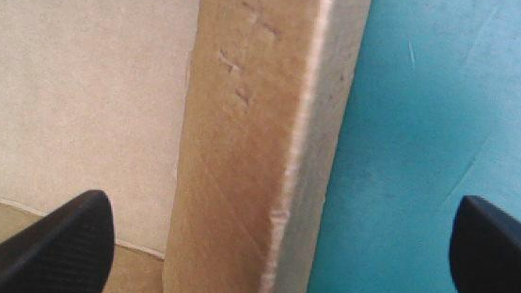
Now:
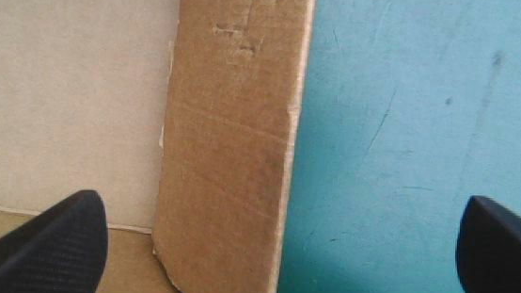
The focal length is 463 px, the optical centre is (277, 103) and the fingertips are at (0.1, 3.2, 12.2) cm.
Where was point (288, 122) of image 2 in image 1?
[269, 232]
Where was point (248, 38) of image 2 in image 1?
[244, 83]
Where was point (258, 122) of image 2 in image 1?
[241, 210]
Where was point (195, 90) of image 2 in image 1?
[198, 128]
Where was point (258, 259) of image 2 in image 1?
out of view
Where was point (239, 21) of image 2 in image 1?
[238, 54]
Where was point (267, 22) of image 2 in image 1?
[262, 68]
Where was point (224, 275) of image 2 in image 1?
out of view
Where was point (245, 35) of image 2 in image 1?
[242, 77]
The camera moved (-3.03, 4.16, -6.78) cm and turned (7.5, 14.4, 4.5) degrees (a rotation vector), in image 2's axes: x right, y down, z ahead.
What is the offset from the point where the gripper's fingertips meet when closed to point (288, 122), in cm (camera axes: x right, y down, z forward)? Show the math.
In image 1: (269, 232)
Lens distortion: small
Corrected for the turn = (269, 232) rotated by (-7.5, -14.4, -4.5) degrees = (160, 311)
Shift in y = 311 - 122 = 189 px
Pixels from centre = 311 - 103 = 208 px
Depth = (focal length * move down - pixels from centre * move ahead) / shift = (463 * 4.16 - 208 * (-6.78)) / 189 = (1926.08 - (-1410.24)) / 189 = 3336.32 / 189 = 17.7 cm
Right of the camera = (x - centre x) * depth / focal length = (288 - 277) * 17.7 / 463 = 0.4 cm
Down from the camera = (y - centre y) * depth / focal length = (122 - 103) * 17.7 / 463 = 0.7 cm
Offset = (right, down, depth) - fingertips = (0.4, 0.7, 17.7) - (0.1, 3.2, 12.2) = (0.3, -2.5, 5.5) cm
If I closed now, would that point be between the fingertips? no
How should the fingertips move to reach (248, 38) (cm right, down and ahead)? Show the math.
In image 1: (244, 83)
Lens distortion: small
Corrected for the turn = (244, 83) rotated by (-7.5, -14.4, -4.5) degrees = (123, 152)
Shift in x = 123 - 248 = -125 px
Pixels from centre = 123 - 277 = -154 px
Depth = (focal length * move right - pixels from centre * move ahead) / shift = (463 * (-3.03) - (-154) * (-6.78)) / (-125) = (-1402.89 - 1044.12) / (-125) = -2447.01 / (-125) = 19.6 cm
Right of the camera = (x - centre x) * depth / focal length = (248 - 277) * 19.6 / 463 = -1.2 cm
Down from the camera = (y - centre y) * depth / focal length = (38 - 103) * 19.6 / 463 = -2.8 cm
Offset = (right, down, depth) - fingertips = (-1.2, -2.8, 19.6) - (0.1, 3.2, 12.2) = (-1.3, -6.0, 7.4) cm
If I closed now, would that point be between the fingertips? no
